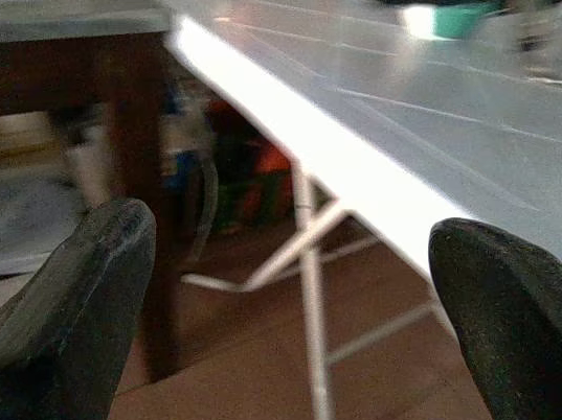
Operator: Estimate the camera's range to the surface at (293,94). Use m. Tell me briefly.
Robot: The surface at (293,94) sits 0.275m from the camera.
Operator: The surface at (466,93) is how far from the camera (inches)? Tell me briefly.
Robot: Relative to the camera, the surface at (466,93) sits at a depth of 11.8in.
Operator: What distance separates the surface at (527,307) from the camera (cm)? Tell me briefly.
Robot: In camera coordinates, the surface at (527,307) has a depth of 7.0cm.
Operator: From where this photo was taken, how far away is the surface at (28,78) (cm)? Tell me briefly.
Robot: The camera is separated from the surface at (28,78) by 37.4cm.
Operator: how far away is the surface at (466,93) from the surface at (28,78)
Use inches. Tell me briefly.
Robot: The estimated distance from the surface at (466,93) to the surface at (28,78) is 14.6in.
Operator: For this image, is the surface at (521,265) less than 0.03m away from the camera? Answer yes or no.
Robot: No
